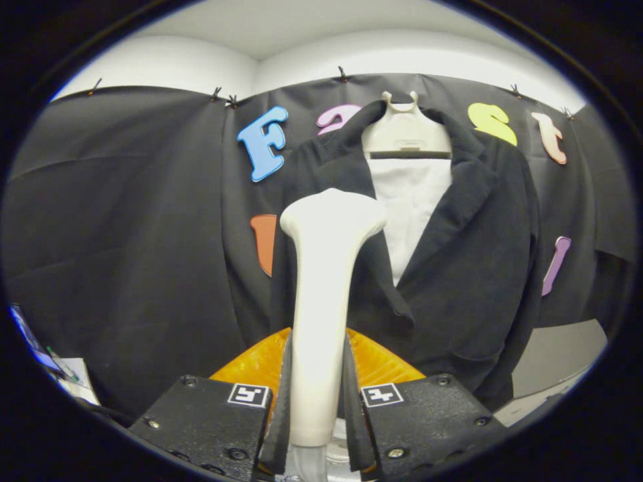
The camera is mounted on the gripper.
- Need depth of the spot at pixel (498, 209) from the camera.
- Approx. 7.9 inches
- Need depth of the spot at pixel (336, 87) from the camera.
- Approx. 26.5 inches
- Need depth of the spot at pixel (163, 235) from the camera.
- Approx. 23.6 inches
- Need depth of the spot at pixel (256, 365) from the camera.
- Approx. 3.4 inches
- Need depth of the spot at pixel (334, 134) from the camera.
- Approx. 11.5 inches
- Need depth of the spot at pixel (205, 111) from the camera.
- Approx. 27.2 inches
